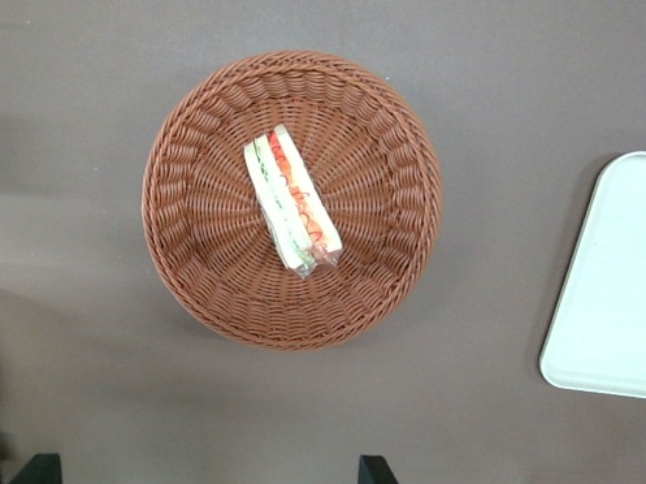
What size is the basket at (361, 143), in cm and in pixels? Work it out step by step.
True span ≈ 28.9 cm
Opposite edges: (291, 51), (291, 349)
Apparent span = 349 − 51 = 298 px
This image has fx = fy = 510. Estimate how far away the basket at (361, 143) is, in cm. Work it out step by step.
Distance from the camera = focal length × true span / apparent span = 510 × 28.9 / 298 = 49.5 cm
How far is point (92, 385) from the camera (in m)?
0.633
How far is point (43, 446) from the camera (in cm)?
66.8
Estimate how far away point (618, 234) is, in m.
0.528
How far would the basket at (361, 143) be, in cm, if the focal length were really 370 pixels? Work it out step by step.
Distance from the camera = focal length × true span / apparent span = 370 × 28.9 / 298 = 35.9 cm
